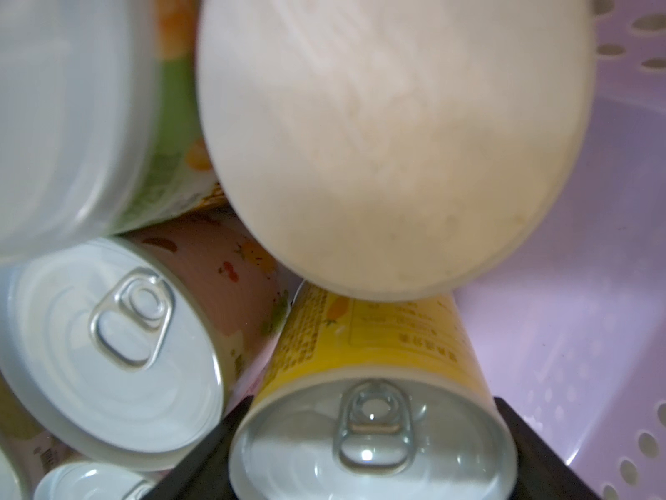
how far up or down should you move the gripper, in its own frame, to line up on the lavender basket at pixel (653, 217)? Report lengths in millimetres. 49 mm up
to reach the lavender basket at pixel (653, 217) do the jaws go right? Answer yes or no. Yes
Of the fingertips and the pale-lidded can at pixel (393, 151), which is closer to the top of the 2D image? The pale-lidded can at pixel (393, 151)
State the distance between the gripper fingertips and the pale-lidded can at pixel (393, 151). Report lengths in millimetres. 82 mm
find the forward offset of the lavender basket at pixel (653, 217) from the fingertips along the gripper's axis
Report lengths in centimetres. 4.4 cm
